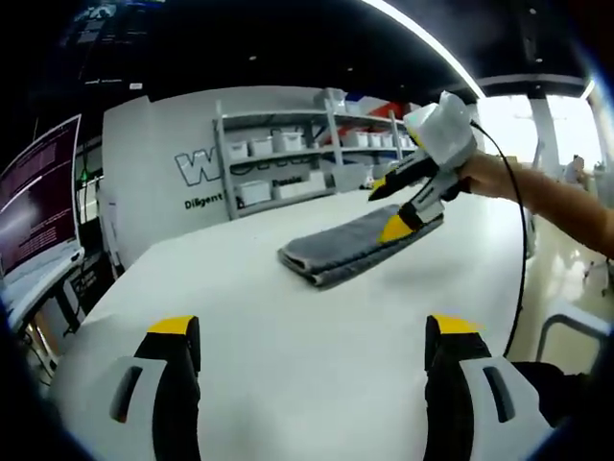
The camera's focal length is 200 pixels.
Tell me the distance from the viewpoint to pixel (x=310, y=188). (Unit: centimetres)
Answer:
276.4 centimetres
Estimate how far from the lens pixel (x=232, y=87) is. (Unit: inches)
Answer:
93.4 inches
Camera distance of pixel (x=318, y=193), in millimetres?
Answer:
2752 millimetres
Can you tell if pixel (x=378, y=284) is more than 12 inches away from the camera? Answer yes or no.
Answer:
no
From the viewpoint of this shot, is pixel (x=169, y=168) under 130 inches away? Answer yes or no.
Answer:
yes
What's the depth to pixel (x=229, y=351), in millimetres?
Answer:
161 millimetres
